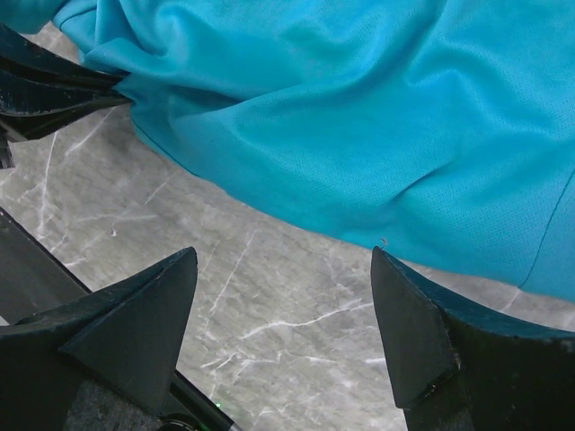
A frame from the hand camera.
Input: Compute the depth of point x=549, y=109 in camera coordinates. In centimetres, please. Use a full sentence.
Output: Point x=549, y=109 has a depth from the camera of 18.7 centimetres.
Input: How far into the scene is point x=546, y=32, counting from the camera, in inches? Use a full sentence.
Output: The camera sees point x=546, y=32 at a depth of 7.2 inches.
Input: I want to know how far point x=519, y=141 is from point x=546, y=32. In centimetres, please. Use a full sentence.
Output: The straight-line distance between point x=519, y=141 and point x=546, y=32 is 5.6 centimetres.
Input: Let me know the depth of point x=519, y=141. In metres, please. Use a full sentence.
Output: Looking through the camera, point x=519, y=141 is about 0.194 metres away.
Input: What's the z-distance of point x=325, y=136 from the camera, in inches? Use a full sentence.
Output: Point x=325, y=136 lies at roughly 8.6 inches from the camera.
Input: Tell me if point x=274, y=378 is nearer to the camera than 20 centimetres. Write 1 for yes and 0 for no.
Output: 0
